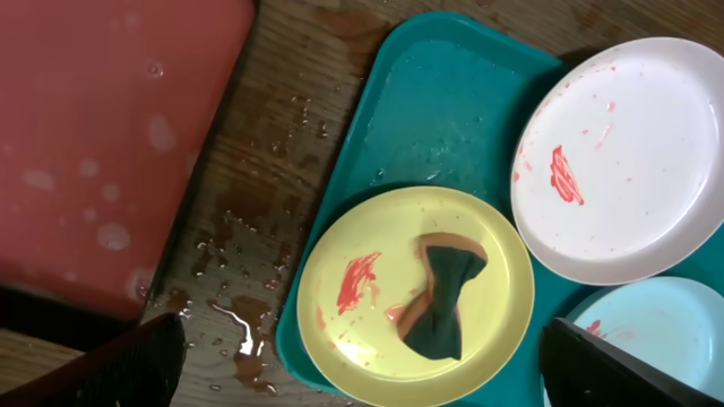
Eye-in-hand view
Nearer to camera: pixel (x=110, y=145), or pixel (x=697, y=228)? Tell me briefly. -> Pixel (x=110, y=145) is closest.
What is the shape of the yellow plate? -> The yellow plate is round.
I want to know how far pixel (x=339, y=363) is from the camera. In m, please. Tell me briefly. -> About 0.300 m.
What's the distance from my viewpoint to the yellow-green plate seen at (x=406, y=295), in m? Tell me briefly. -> I'd say 0.299 m.
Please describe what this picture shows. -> The picture shows a wet wooden surface holding a teal tray with yellow, white and pale blue plates bearing red smears, a dark green and orange sponge-like item on the yellow plate, a red, flat-surfaced object at the left, and dark gripper fingers at the lower edges.
